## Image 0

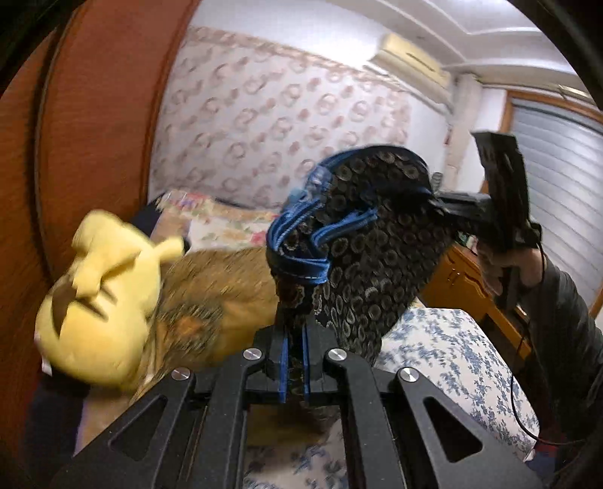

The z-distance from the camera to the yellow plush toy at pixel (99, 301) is 30.9 centimeters.
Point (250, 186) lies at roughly 198.7 centimeters from the camera.
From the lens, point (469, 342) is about 41.2 centimeters away.
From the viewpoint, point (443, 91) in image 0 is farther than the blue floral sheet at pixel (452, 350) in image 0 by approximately 116.2 centimeters.
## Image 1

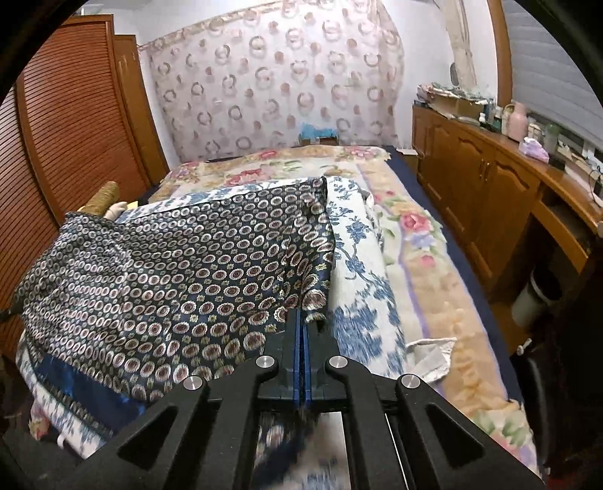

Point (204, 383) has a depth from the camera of 6.3 centimeters.
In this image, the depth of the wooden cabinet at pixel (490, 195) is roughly 90.0 centimeters.
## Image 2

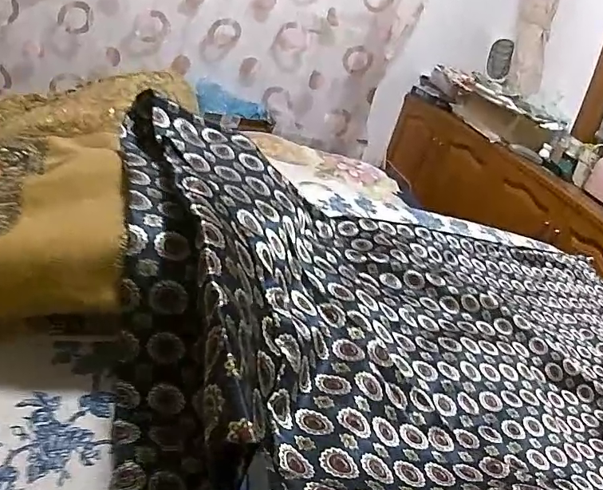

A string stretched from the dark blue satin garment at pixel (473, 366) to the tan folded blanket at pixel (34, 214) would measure 25.5 centimeters.
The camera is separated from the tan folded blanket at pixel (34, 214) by 21.4 centimeters.
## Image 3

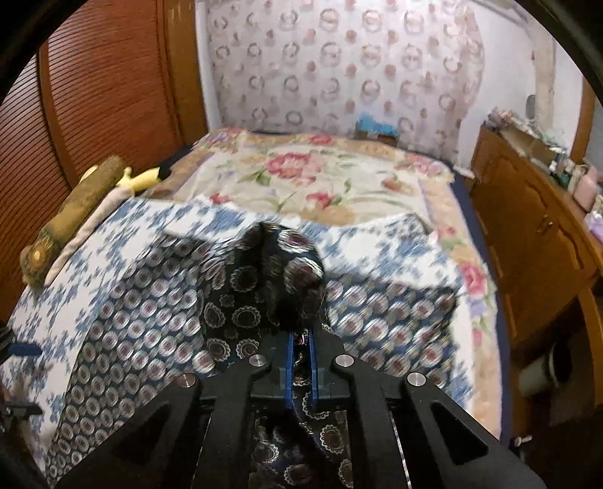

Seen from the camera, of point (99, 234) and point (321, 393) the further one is point (99, 234).
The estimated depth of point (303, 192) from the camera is 83.2 centimeters.
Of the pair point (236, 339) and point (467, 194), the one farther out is point (467, 194).
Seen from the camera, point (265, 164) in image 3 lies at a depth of 101.3 centimeters.
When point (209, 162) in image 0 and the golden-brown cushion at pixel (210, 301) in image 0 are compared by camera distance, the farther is point (209, 162) in image 0.
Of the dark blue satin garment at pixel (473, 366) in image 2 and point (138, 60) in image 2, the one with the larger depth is point (138, 60) in image 2.
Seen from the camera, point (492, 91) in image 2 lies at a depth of 190.7 centimeters.
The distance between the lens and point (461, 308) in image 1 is 49.4 centimeters.
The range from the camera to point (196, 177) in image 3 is 92.4 centimeters.
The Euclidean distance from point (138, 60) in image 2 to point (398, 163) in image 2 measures 134.3 centimeters.
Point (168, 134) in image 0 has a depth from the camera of 161.8 centimeters.
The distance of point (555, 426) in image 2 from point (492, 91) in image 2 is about 193.8 centimeters.
